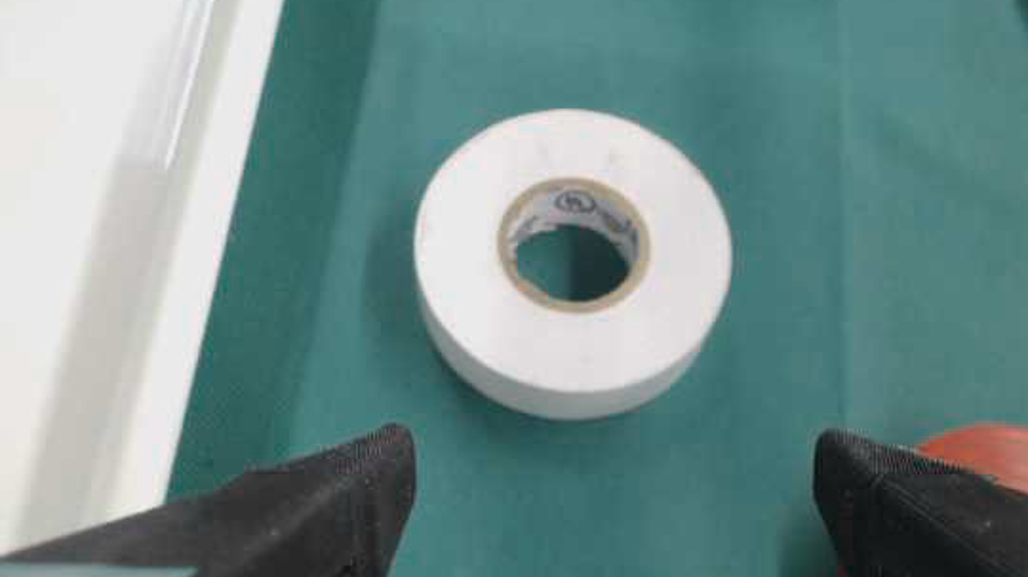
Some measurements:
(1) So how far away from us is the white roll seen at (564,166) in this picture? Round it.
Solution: 0.29 metres.
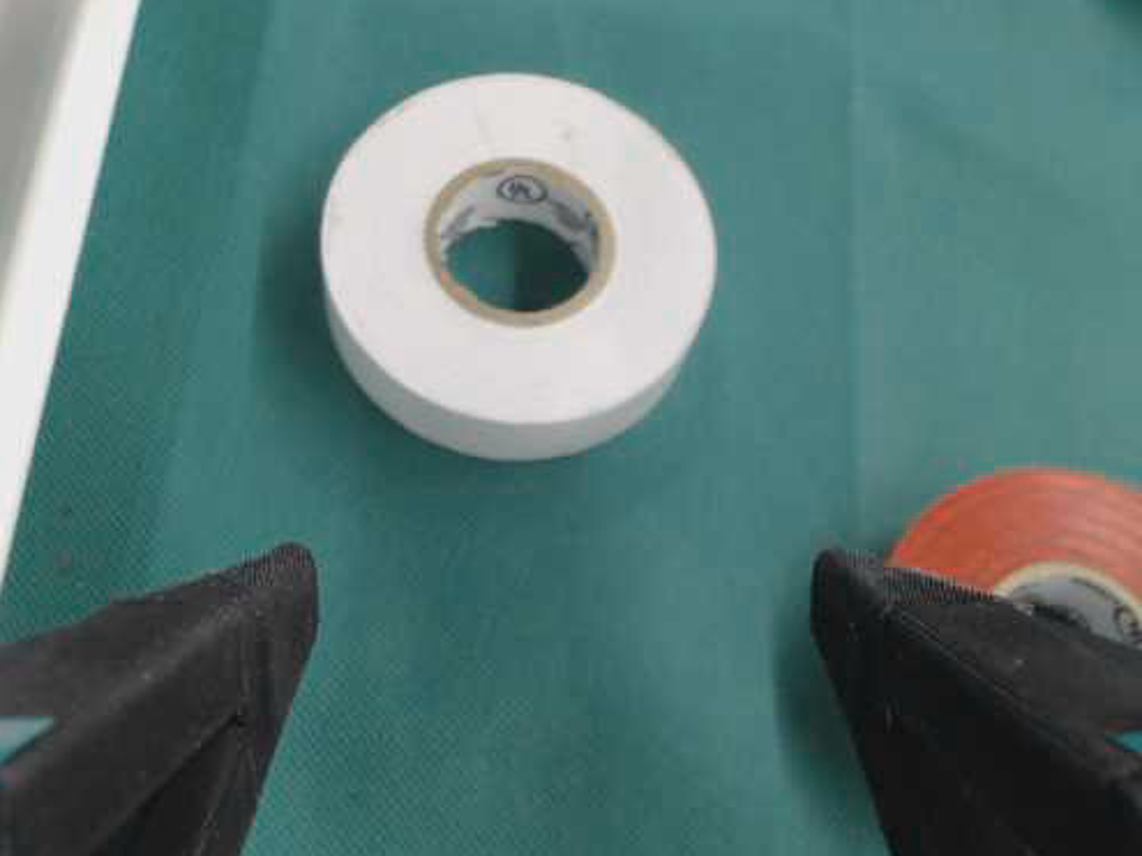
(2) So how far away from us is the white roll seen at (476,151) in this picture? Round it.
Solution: 0.28 metres.
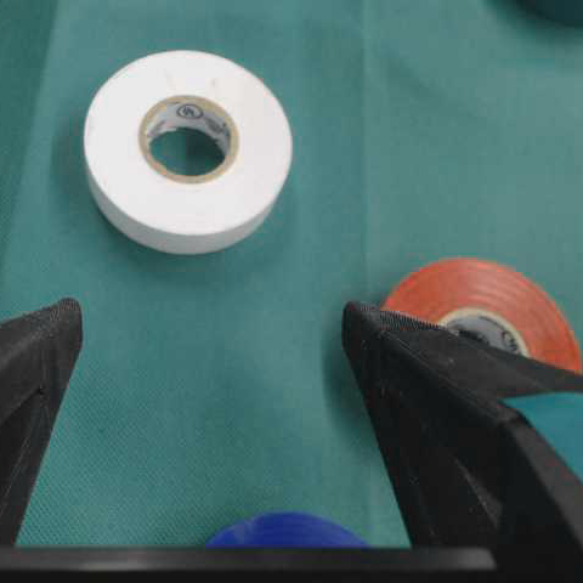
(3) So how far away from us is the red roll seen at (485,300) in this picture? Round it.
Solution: 0.27 metres.
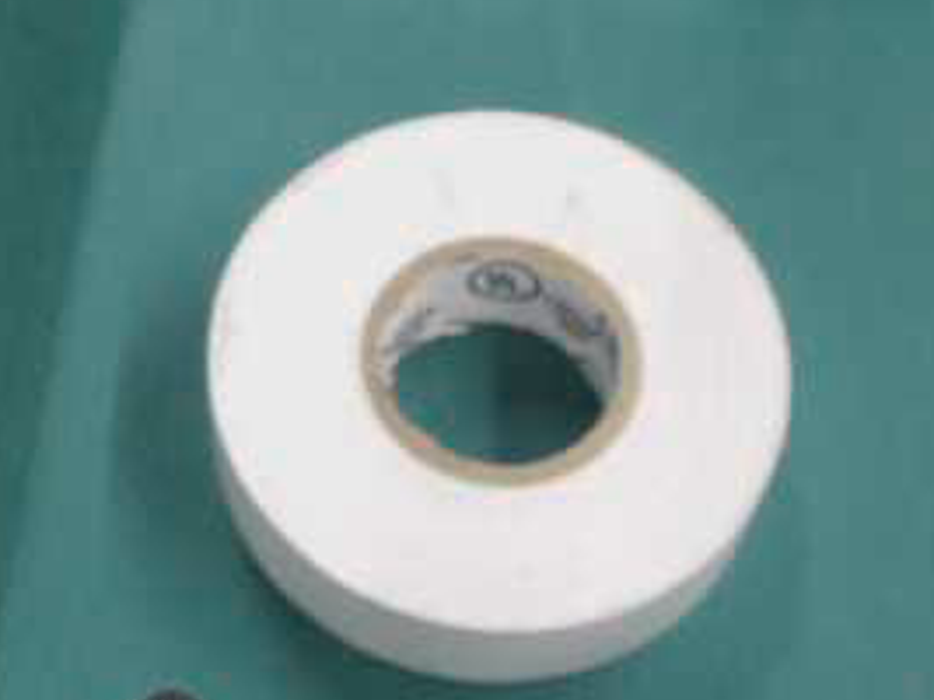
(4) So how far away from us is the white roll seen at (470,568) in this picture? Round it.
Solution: 0.27 metres.
